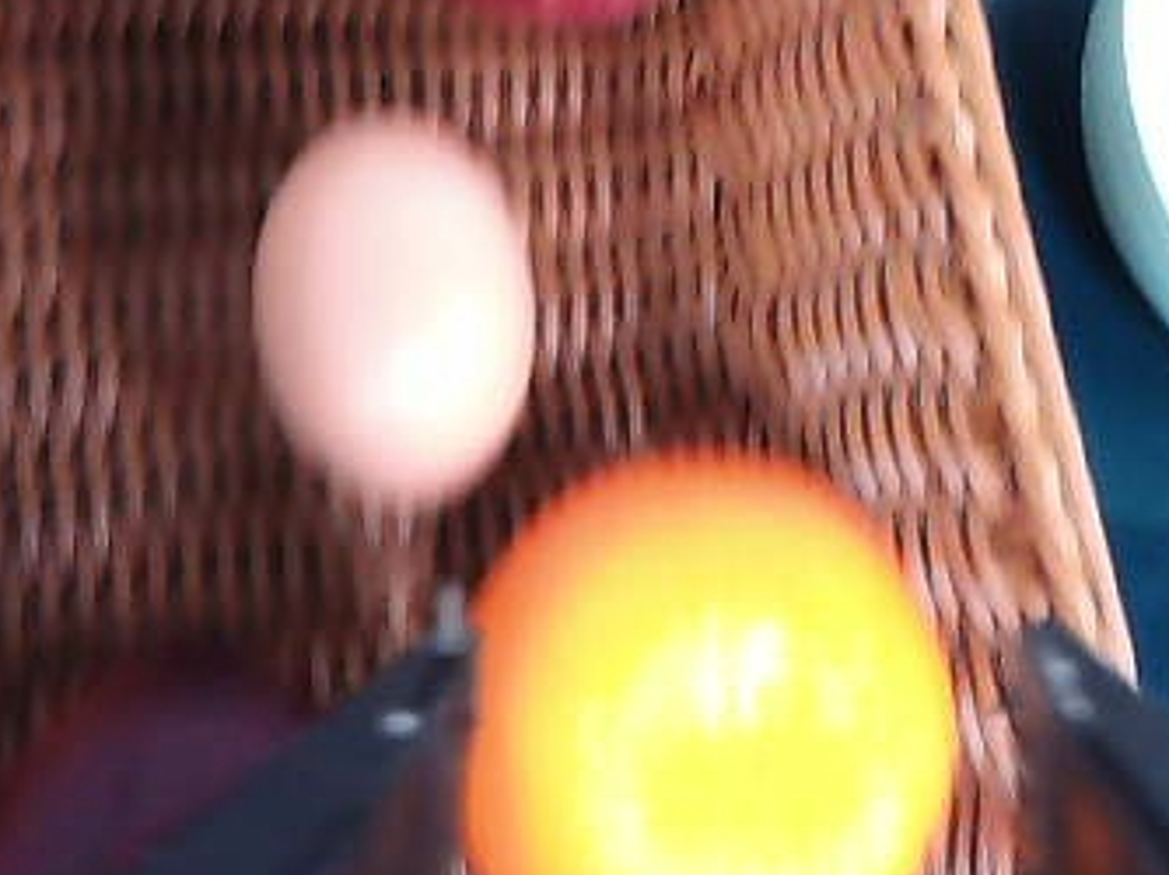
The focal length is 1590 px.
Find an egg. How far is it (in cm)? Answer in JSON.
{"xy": [393, 313], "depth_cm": 24.0}
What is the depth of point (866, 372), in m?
0.276
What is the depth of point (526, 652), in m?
0.224
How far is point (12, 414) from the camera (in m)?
0.256
